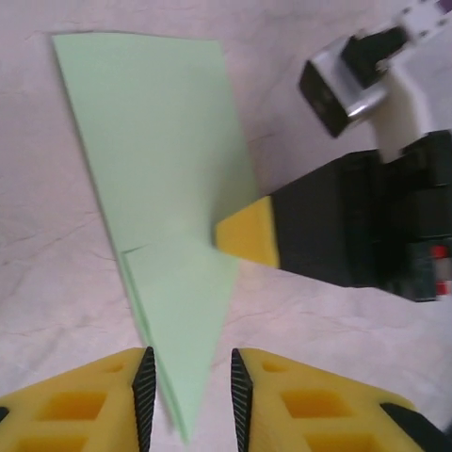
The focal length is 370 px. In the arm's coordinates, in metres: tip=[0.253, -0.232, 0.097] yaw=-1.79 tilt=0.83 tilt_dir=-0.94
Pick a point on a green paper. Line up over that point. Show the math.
Green paper: at (164, 143)
Going straight down, the gripper lands at: (79, 330)
Offset right in the picture: about 0.040 m
Offset up in the picture: about 0.091 m
Picture right, in the arm's axes = (cos(yaw), sin(yaw)) = (cos(-1.79), sin(-1.79)) = (-0.217, -0.976)
Picture up, in the arm's axes = (-sin(yaw), cos(yaw)) = (0.976, -0.217)
Move = offset right * picture right + offset up * picture up = 0.040 * (-0.217, -0.976) + 0.091 * (0.976, -0.217) = (0.080, -0.059) m
Goal = tip + move = (0.253, -0.232) + (0.080, -0.059) = (0.333, -0.291) m
Length of the move = sqrt(0.080^2 + (-0.059)^2) = 0.099 m
Already lined up (within 0.02 m)? 0.099 >= 0.02, so no
